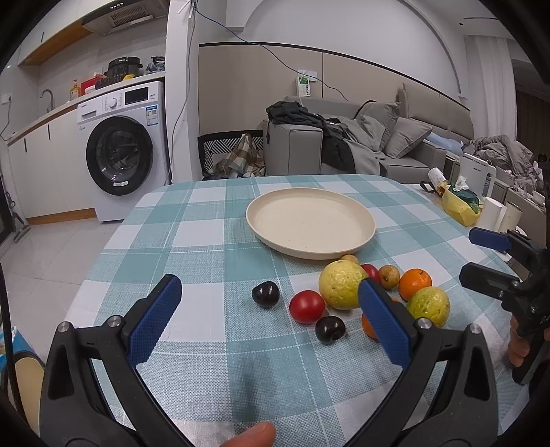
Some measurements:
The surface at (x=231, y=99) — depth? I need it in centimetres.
About 140.6 centimetres.
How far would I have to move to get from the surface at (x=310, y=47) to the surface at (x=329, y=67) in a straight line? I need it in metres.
About 0.234 metres.
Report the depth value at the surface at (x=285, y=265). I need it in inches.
About 9.7 inches.
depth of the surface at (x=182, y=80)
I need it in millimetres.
About 866 millimetres.
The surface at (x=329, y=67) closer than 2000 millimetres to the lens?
Yes.
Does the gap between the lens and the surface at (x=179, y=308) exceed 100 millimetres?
Yes.
